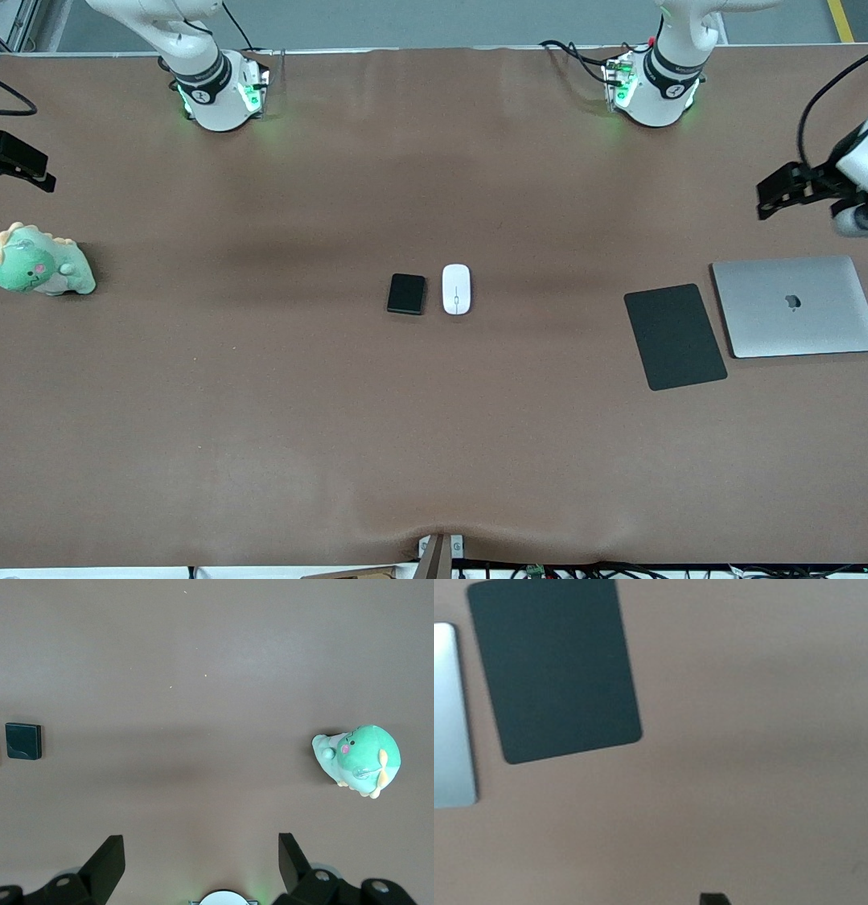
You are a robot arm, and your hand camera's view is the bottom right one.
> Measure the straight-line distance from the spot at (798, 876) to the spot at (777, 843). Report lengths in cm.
Straight-line distance, the spot at (798, 876) to the spot at (777, 843): 5.2 centimeters.
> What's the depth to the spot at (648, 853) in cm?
Looking through the camera, the spot at (648, 853) is about 63.0 centimeters away.
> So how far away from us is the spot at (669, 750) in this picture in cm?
From the look of it, the spot at (669, 750) is 60.2 centimeters from the camera.
